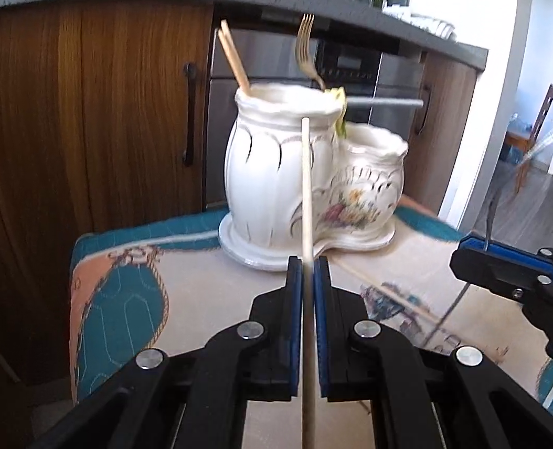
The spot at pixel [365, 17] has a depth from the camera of 49.1 cm.
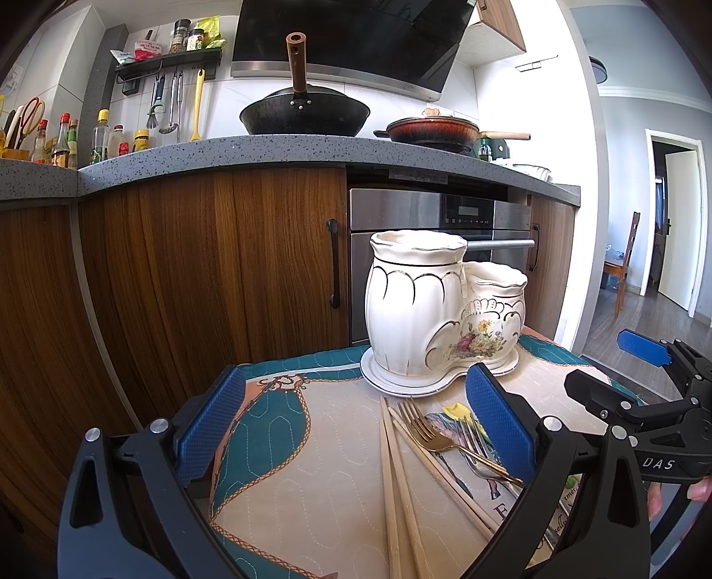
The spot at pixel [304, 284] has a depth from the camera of 45.3 cm.
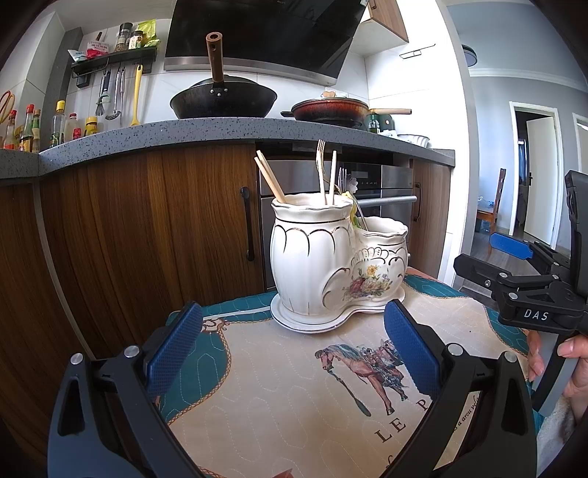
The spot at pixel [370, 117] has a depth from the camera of 100.8 cm.
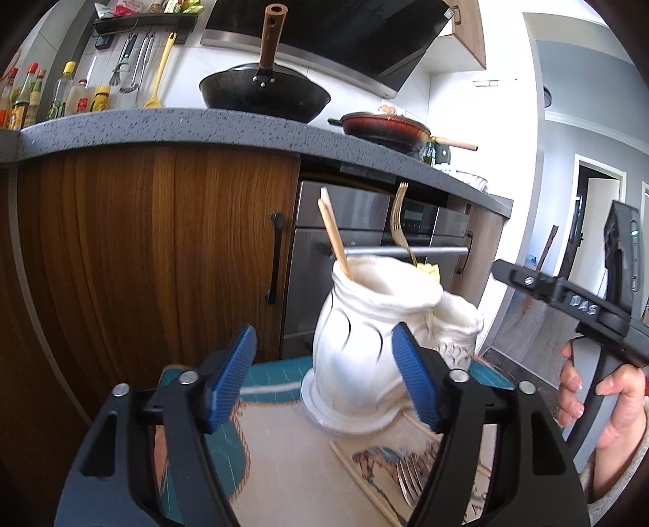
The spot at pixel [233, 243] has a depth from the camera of 34.9 cm.
